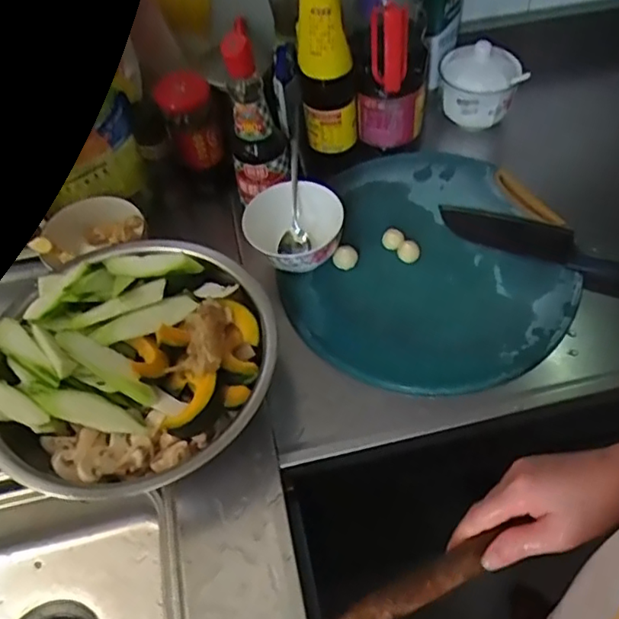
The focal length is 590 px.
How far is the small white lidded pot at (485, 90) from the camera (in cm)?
80.6
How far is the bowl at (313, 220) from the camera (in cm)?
69.2
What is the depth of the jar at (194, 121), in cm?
70.9
